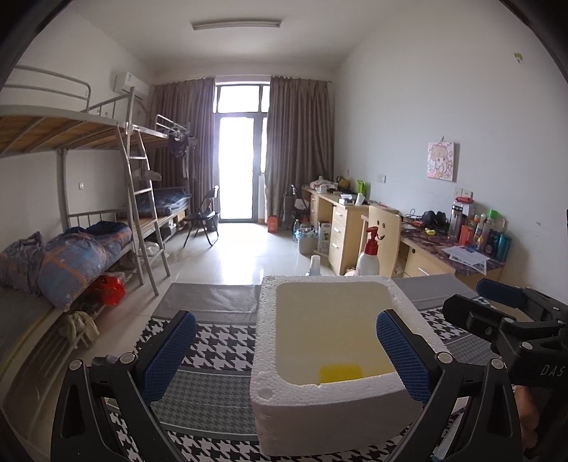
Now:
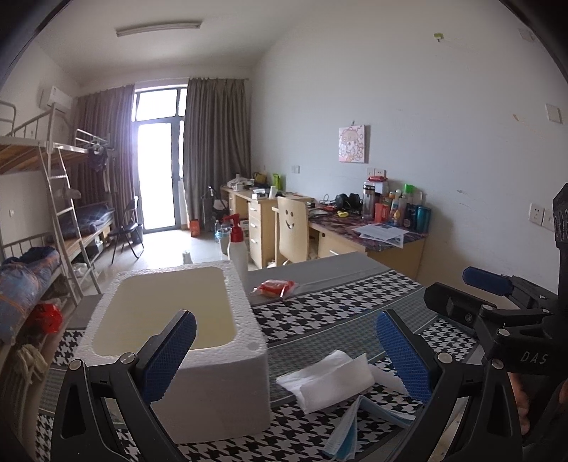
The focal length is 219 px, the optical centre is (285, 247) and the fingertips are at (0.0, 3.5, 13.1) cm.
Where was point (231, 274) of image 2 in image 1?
[398, 292]
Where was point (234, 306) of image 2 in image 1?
[418, 326]
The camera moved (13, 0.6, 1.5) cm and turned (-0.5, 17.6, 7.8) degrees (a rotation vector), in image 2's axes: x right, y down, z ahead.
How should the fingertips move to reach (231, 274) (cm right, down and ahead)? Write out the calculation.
Match in image 1: (398, 292)
Lens distortion: too large to triangulate
Depth by eye ≈ 25.7 cm
Right of the camera ≈ -6.5 cm
Down from the camera ≈ 3.2 cm
Offset = (right, down, depth) − fingertips = (-6.5, 3.2, 25.7) − (0.0, 3.5, 13.1) = (-6.5, -0.3, 12.6) cm
Between the fingers? no
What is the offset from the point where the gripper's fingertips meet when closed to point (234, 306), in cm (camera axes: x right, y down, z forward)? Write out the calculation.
Match in image 1: (418, 326)
Lens distortion: too large to triangulate
Depth by eye ≈ 19.9 cm
Right of the camera ≈ -4.9 cm
Down from the camera ≈ 5.5 cm
Offset = (right, down, depth) − fingertips = (-4.9, 5.5, 19.9) − (0.0, 3.5, 13.1) = (-4.9, 2.0, 6.8) cm
Between the fingers? no
